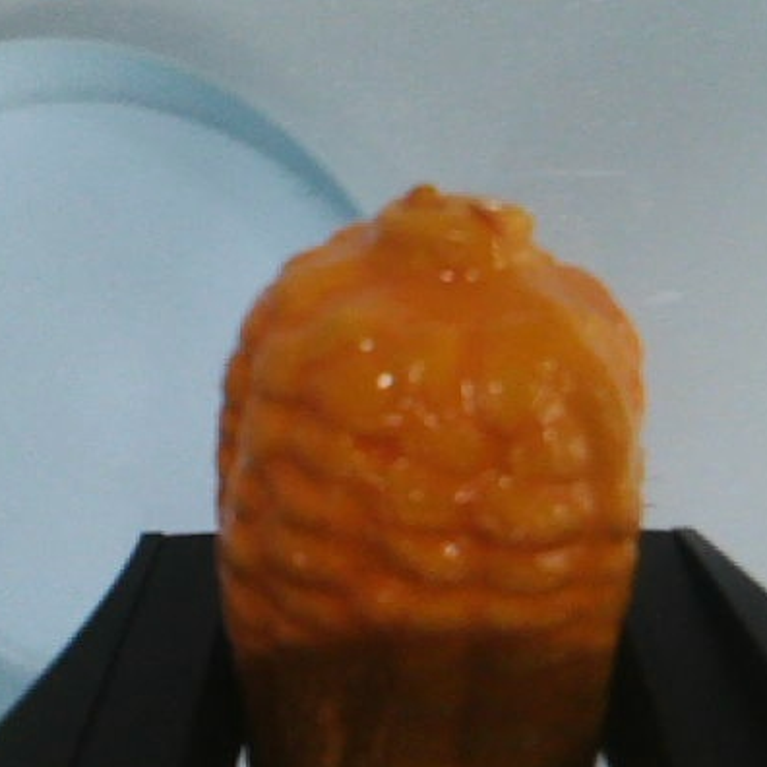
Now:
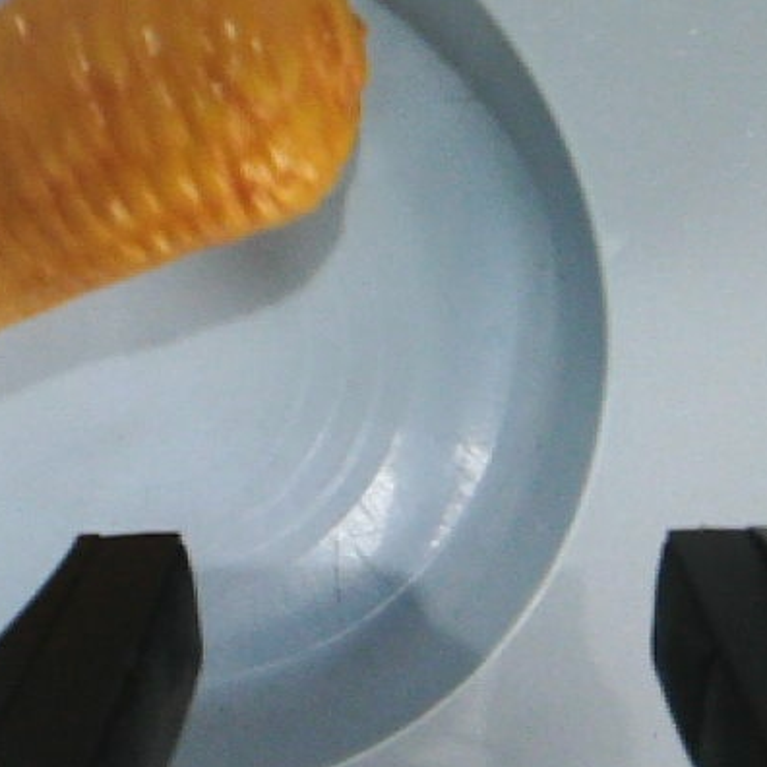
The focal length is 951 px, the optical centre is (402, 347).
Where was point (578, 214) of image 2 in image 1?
hidden
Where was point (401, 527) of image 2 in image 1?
hidden
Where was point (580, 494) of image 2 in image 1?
hidden
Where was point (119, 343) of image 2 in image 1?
[105, 405]
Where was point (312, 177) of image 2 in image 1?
moved
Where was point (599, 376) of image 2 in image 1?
hidden
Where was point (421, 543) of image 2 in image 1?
hidden
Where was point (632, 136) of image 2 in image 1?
hidden
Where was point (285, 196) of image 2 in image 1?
moved
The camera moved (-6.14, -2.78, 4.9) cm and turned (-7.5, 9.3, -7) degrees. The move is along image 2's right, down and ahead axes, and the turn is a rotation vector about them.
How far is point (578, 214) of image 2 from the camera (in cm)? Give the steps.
In image 1: hidden, so can't triangulate
Estimated depth ~ 16.4 cm
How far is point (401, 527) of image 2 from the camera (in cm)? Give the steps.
In image 1: hidden, so can't triangulate
Estimated depth ~ 19.4 cm
